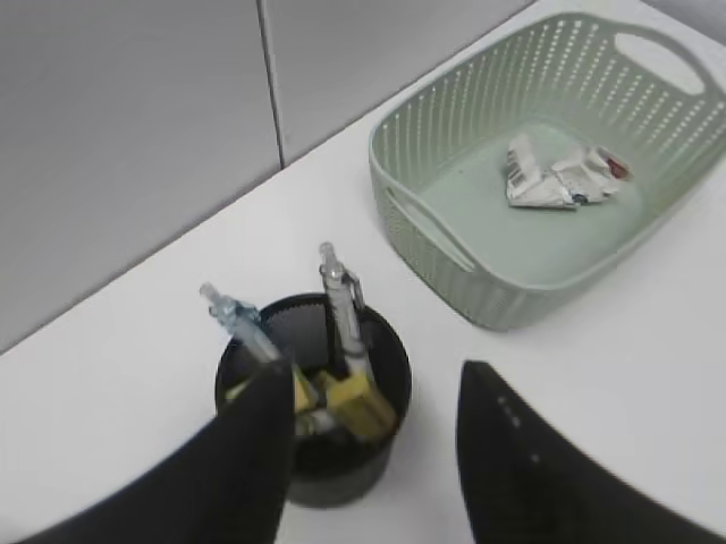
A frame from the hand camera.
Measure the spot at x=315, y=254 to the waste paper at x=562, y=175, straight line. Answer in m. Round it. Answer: 0.18 metres
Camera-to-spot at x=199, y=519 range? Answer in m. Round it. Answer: 0.06 metres
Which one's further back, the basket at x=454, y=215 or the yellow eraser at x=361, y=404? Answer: the basket
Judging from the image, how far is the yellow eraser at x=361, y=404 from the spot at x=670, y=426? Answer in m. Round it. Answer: 0.21 metres
